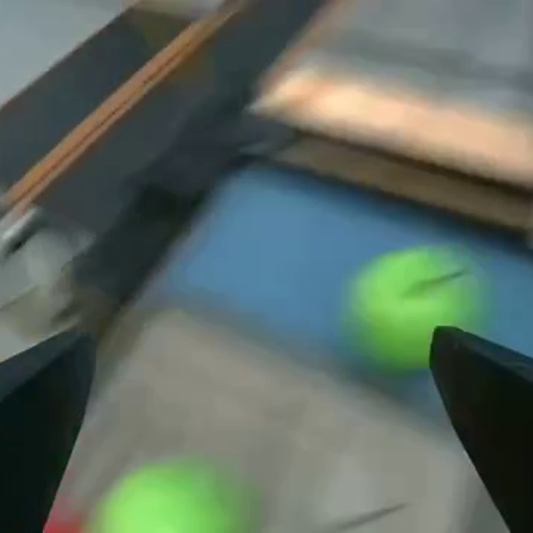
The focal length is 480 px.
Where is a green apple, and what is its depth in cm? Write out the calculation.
Pixel: (413, 290)
Endpoints: (414, 249), (414, 367)
Size in pixels = 367 − 249 = 118 px
Physical size ≈ 7.8 cm
Depth = focal length × physical size / size in pixels = 480 × 7.8 / 118 = 31.7 cm
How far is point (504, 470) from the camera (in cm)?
8.3
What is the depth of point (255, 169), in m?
0.46
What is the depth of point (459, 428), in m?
0.10
